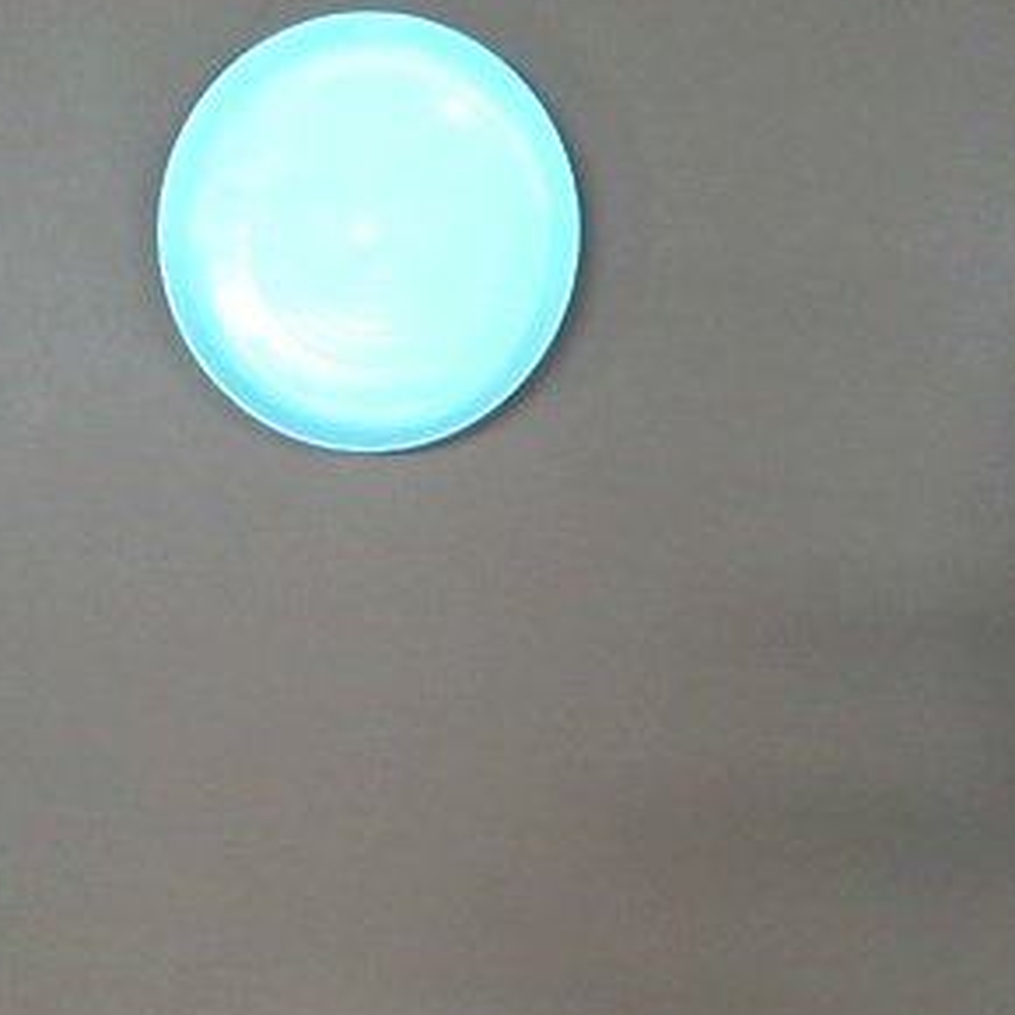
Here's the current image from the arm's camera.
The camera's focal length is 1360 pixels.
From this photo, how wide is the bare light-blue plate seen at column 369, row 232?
0.187 m
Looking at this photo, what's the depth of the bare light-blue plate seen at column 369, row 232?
0.600 m
